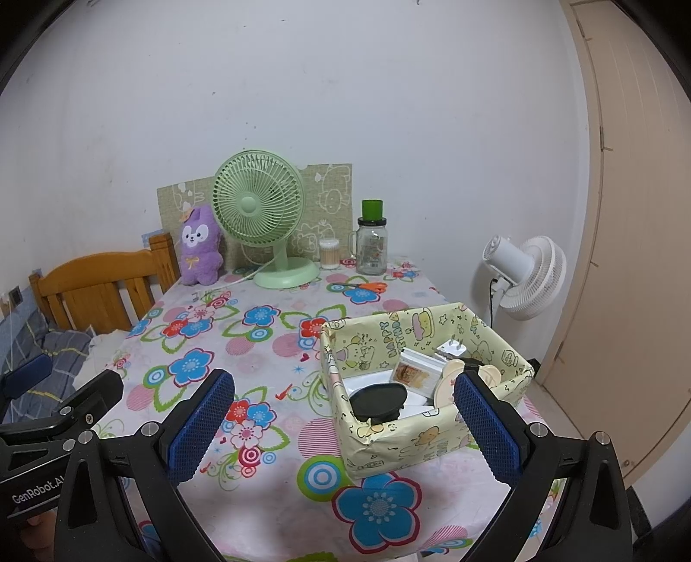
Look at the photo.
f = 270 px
[request] Please report the distance between the lens and the white plug at pixel (451,348). Write numbers in words.
[reply] three hundred eight millimetres
[request] Can you tell how far the yellow cartoon-print box at pixel (388,445) is from the camera? Write numbers in words.
[reply] one hundred seventy-seven millimetres
[request] i need the depth for the black round lid at pixel (378,399)
Write numbers in words.
[reply] two hundred sixty-eight millimetres
[request] Range to the white floor fan at pixel (524,276)? Write numbers in words.
[reply] six hundred sixty-six millimetres
[request] Along the viewing direction, how far away is pixel (519,188)? Write numbers in words.
[reply] seven hundred thirty-seven millimetres
